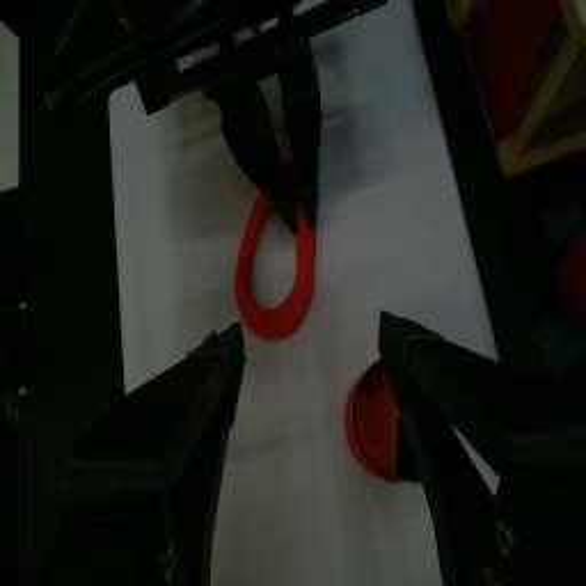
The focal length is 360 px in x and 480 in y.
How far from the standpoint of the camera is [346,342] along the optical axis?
23.5 cm

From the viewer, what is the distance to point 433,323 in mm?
224

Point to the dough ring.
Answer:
[280, 278]

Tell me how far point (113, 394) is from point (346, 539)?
0.605 ft

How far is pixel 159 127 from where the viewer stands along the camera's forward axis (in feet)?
0.958

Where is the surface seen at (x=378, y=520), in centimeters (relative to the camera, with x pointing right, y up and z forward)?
(5.2, -10.4, 21.6)

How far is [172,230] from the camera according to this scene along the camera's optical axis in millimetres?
276

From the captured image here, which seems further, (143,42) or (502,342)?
(502,342)

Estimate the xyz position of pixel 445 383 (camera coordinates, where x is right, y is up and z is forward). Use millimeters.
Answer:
(40, -18, 94)

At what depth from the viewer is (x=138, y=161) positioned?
0.292m

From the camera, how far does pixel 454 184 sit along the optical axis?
23.3 centimetres

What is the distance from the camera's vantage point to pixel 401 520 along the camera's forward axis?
0.700 ft

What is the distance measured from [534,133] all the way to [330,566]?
22.5cm

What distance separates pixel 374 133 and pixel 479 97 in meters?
0.071

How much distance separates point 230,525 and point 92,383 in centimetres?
13.5

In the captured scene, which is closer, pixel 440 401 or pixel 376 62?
pixel 440 401

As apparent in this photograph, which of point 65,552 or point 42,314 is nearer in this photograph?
point 65,552

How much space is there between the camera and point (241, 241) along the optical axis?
25.5 cm
